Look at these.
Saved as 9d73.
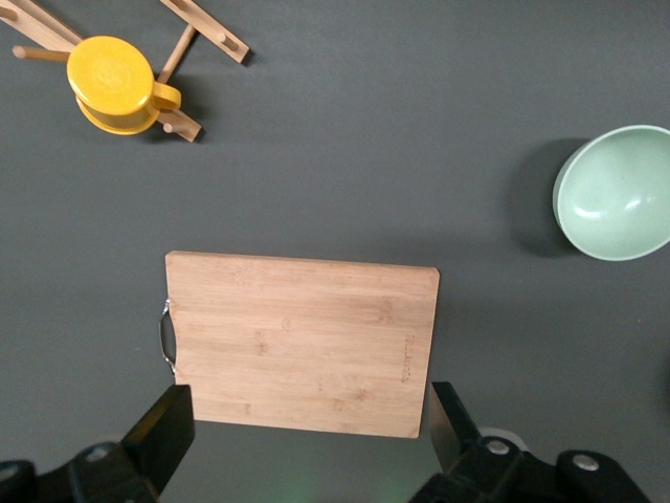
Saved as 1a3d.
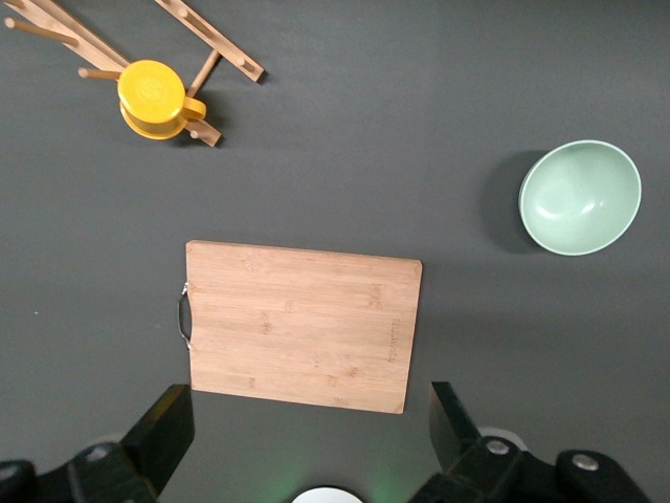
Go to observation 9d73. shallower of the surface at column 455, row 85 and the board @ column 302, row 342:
The surface at column 455, row 85.
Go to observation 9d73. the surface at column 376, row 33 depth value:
42.1 centimeters.
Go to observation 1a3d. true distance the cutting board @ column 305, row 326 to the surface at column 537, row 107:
41.9 centimeters.
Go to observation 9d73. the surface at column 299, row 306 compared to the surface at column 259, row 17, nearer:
The surface at column 259, row 17.
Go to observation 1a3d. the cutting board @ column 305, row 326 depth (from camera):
58.6 centimeters.
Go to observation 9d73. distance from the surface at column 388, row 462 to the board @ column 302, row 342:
22.5 centimeters.
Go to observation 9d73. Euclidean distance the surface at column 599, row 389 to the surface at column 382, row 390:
28.0 centimeters.
